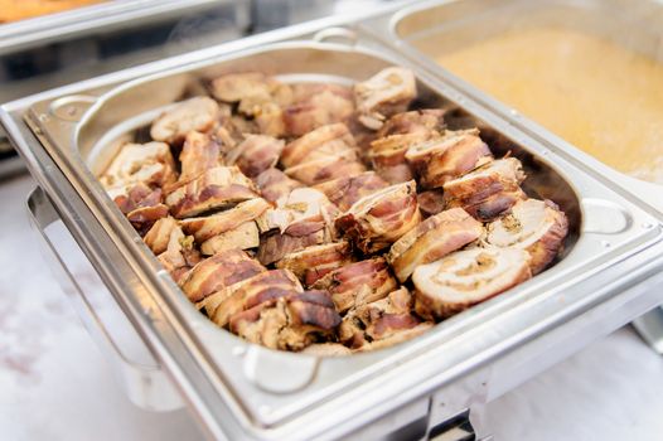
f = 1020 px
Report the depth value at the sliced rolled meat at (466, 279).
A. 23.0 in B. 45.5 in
A
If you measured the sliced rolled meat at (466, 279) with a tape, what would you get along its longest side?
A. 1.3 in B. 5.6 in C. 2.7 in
C
